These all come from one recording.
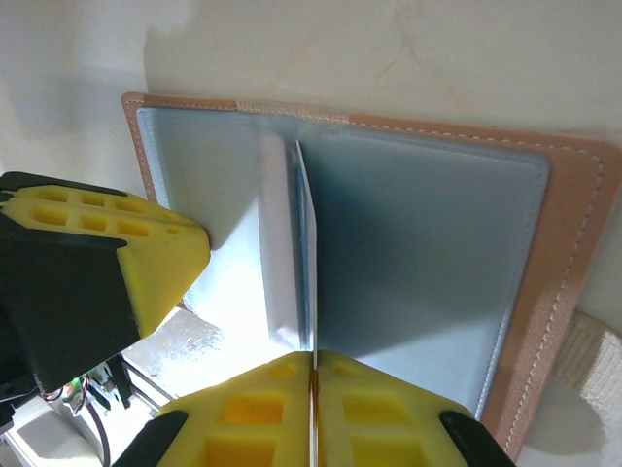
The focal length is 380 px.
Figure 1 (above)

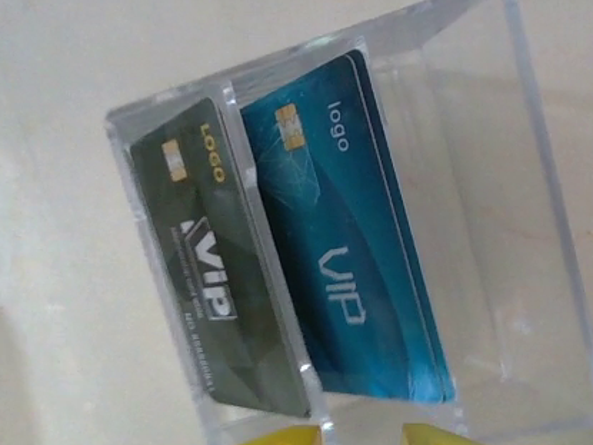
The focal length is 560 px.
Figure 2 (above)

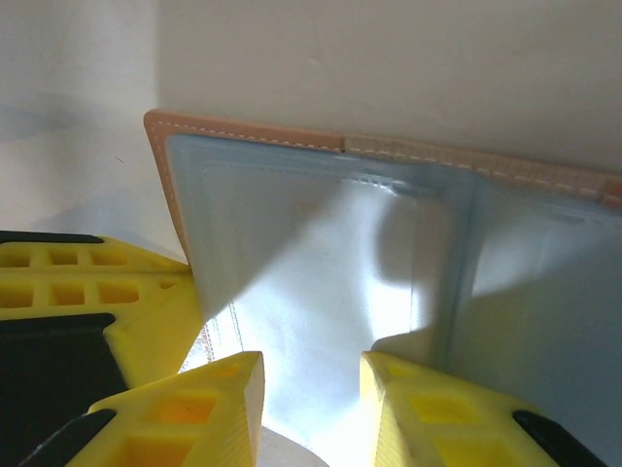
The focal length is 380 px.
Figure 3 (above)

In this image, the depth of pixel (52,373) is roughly 9 centimeters.
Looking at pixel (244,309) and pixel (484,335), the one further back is pixel (244,309).
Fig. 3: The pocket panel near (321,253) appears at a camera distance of 9 centimeters.
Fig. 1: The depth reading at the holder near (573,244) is 8 centimeters.
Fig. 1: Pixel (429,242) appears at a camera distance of 10 centimeters.
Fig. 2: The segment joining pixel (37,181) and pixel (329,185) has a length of 11 centimeters.
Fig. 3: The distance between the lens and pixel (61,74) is 12 centimeters.
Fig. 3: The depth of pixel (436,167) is 7 centimeters.
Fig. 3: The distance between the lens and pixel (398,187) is 7 centimeters.
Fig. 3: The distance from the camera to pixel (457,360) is 8 centimeters.
